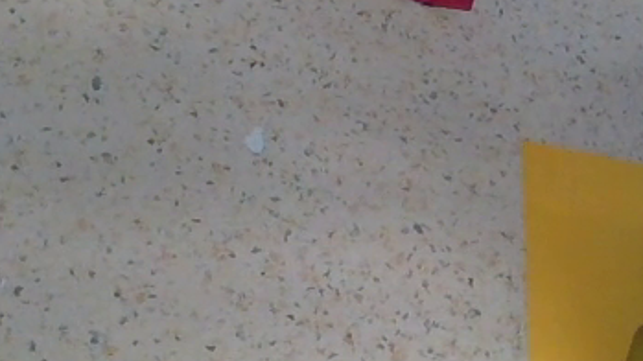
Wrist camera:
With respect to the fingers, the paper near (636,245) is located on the right.
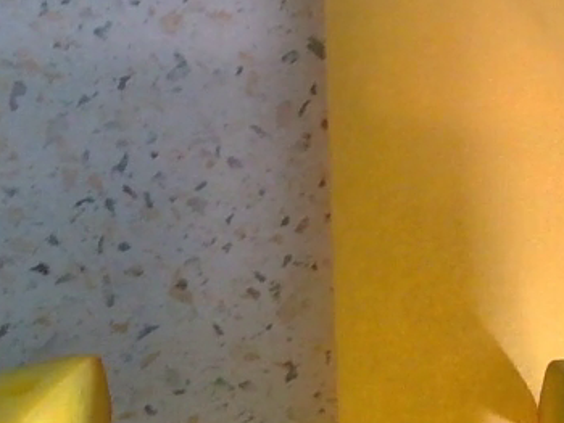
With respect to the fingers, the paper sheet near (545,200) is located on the right.
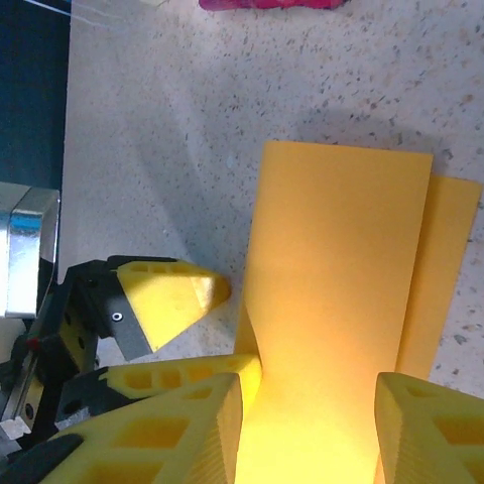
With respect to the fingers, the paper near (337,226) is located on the right.
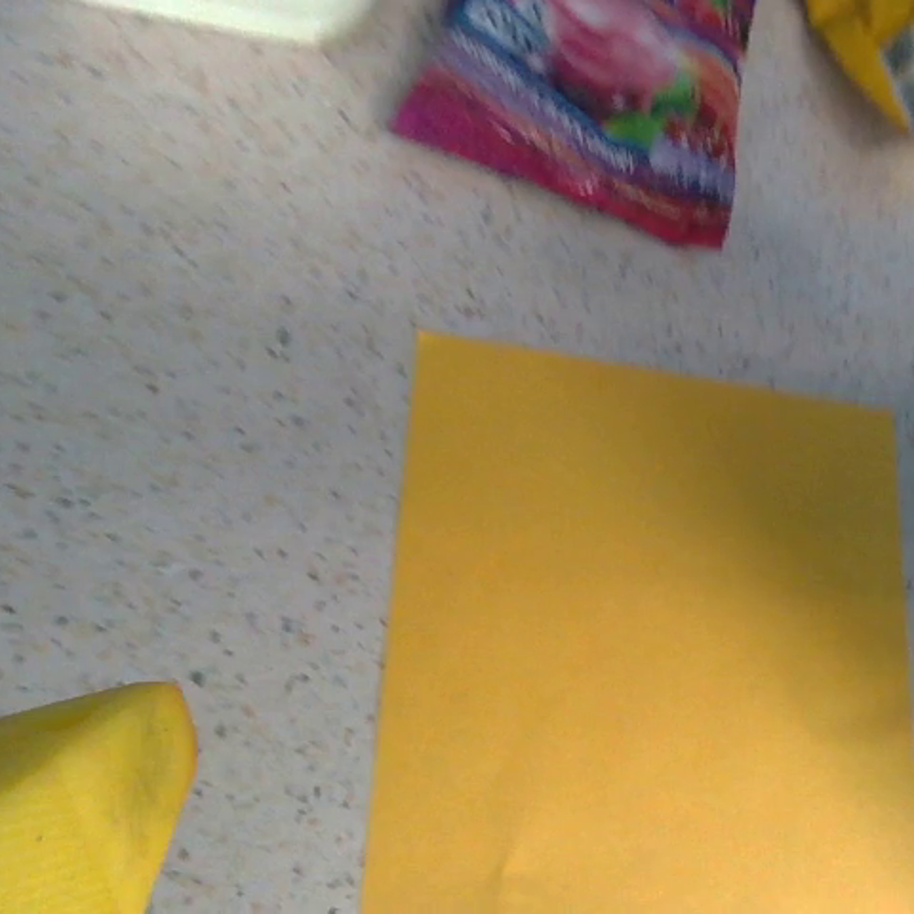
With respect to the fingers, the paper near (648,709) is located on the right.
